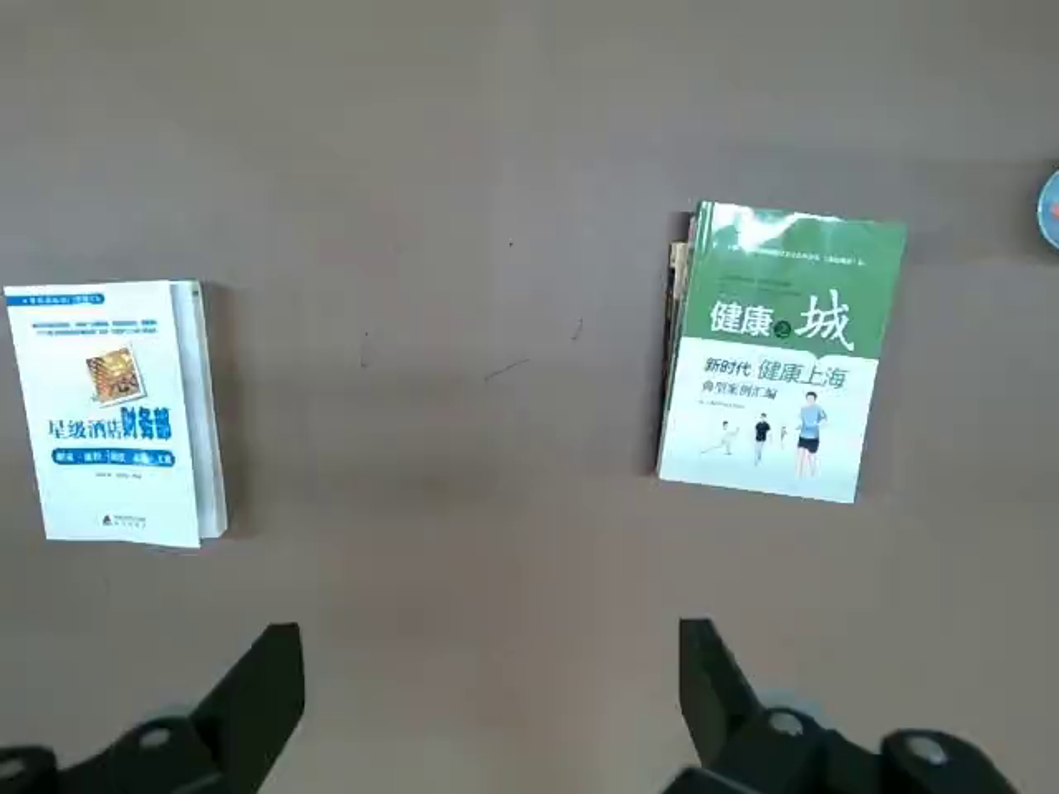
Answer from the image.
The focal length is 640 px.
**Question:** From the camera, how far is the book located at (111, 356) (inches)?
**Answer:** Depth: 22.1 in.

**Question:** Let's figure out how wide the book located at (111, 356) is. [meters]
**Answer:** 0.161 m or so.

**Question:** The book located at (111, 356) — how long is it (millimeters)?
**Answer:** I'd guess 231 mm.

